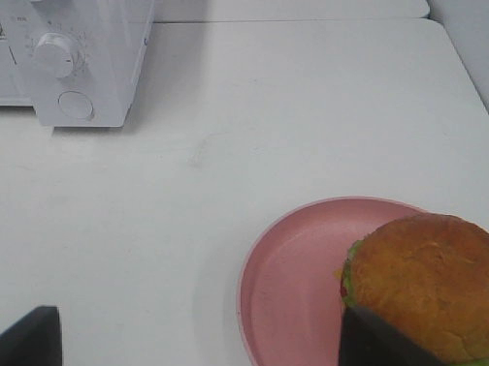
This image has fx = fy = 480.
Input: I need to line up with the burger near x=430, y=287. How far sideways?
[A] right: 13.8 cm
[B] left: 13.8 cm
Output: [A] right: 13.8 cm
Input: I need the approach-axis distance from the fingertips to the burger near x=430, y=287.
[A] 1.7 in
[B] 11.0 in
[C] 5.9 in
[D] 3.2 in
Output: [C] 5.9 in
